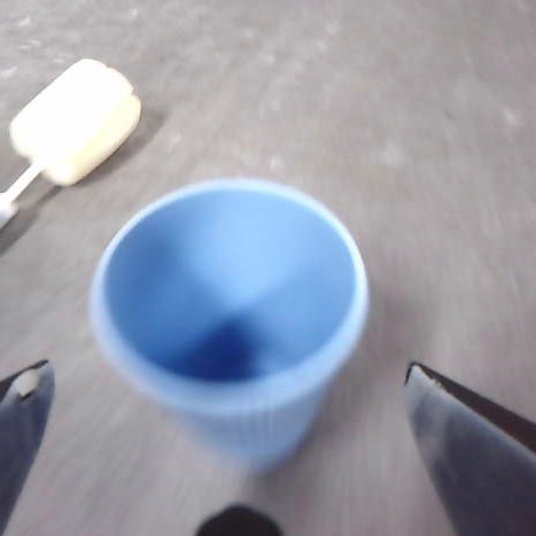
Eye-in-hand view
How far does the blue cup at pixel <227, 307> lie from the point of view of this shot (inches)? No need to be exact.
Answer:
~9in
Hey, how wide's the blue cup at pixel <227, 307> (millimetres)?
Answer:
~80mm
